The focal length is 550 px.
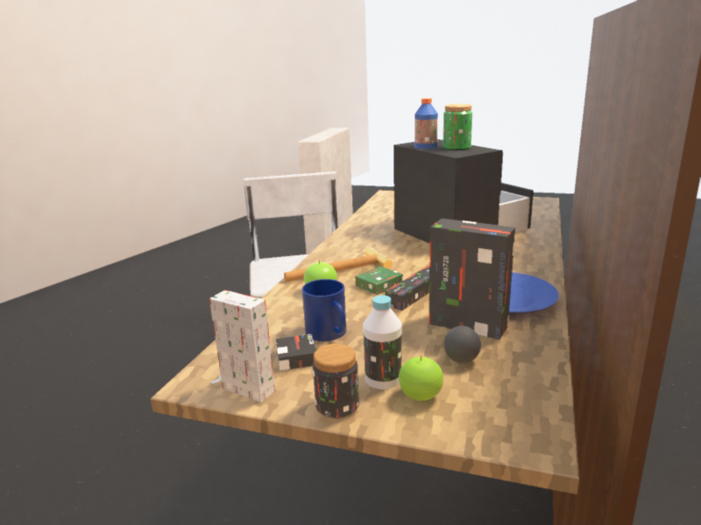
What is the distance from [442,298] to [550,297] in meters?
0.27

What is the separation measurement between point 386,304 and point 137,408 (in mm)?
1795

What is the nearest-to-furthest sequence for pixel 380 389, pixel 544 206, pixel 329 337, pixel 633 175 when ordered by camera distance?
pixel 633 175 < pixel 380 389 < pixel 329 337 < pixel 544 206

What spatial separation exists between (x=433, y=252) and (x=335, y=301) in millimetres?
215

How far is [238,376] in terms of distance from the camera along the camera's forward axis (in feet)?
3.02

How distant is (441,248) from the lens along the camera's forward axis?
1070 millimetres

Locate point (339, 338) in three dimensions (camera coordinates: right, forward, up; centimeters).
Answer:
(-2.2, 110.5, -15.2)

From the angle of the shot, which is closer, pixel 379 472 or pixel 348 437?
pixel 348 437

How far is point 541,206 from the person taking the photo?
1.92 meters

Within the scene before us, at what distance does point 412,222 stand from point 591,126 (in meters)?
0.56

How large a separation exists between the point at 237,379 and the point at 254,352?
3.14 inches

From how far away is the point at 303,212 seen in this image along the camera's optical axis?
8.351ft

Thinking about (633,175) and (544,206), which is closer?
(633,175)

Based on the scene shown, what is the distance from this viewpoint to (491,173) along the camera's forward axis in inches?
59.22

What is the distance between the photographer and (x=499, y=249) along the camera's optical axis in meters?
1.01

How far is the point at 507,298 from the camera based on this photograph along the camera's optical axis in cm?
107.8

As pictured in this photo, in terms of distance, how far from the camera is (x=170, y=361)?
265.3 centimetres

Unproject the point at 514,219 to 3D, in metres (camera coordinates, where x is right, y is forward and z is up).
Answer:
(0.485, 1.626, 0.128)

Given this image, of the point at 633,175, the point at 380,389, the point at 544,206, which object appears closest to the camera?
the point at 633,175

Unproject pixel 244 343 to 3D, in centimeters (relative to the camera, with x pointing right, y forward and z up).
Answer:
(-17.1, 88.5, -13.0)

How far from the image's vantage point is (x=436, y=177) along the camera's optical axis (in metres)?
1.51

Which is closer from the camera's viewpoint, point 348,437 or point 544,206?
point 348,437

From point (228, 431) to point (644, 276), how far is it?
181.3 cm
